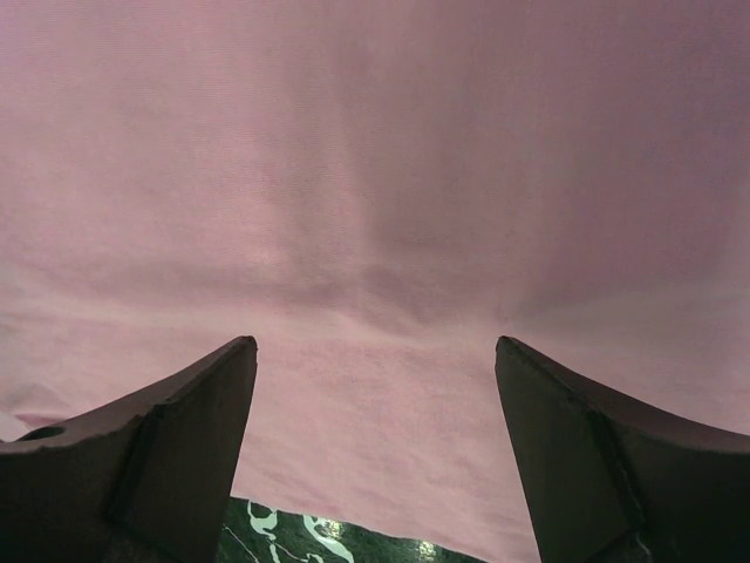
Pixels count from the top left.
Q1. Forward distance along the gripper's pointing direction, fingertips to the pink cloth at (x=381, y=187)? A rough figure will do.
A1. Roughly 46 mm.

